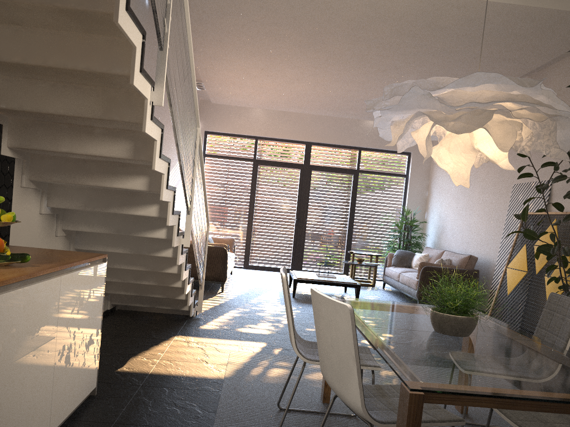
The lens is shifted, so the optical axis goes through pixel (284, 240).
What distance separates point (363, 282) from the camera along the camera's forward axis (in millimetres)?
10456

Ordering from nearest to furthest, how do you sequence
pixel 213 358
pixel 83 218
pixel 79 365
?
1. pixel 79 365
2. pixel 83 218
3. pixel 213 358

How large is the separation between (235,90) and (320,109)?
185 cm

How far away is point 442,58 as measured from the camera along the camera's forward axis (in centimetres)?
626

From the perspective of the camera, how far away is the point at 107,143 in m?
2.90

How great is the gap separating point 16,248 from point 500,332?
2769mm

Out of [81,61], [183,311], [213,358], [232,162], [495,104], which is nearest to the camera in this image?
[495,104]

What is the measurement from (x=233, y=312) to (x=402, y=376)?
4.45 metres

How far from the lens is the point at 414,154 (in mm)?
10807

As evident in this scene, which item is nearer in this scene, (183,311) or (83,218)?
(83,218)

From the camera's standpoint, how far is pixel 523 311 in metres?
5.97

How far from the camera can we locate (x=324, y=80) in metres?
7.74

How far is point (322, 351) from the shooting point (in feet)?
7.18

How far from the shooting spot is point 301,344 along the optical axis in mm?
2950

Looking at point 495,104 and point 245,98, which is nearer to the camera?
point 495,104

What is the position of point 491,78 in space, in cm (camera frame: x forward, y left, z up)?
(200, -84, 66)

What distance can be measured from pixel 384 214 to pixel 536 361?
906 centimetres

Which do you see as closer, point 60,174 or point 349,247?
point 60,174

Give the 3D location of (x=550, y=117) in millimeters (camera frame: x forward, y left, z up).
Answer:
(2230, -1202, 557)

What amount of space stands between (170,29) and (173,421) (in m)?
2.18

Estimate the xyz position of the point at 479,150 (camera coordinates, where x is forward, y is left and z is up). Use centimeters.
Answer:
(233, -92, 43)

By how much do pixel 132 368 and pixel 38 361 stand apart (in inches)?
59.1

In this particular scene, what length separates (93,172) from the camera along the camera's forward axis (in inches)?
126
